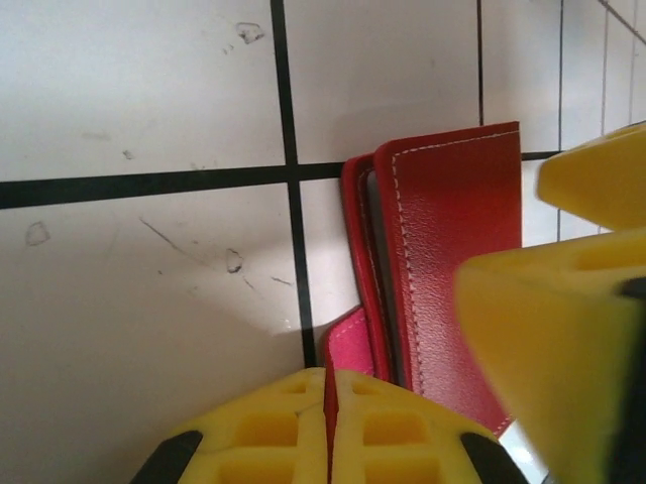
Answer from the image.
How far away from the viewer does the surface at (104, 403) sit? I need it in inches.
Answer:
2.7
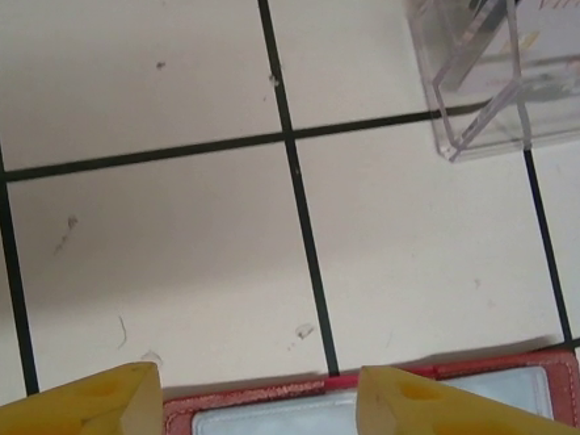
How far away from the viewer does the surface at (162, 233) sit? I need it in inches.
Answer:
6.9
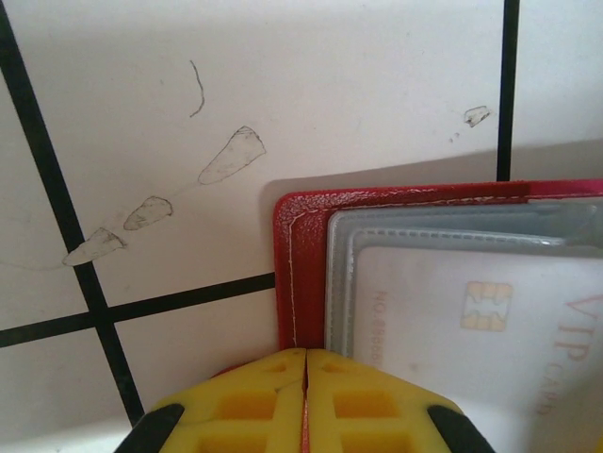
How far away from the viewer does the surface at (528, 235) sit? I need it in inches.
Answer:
3.1
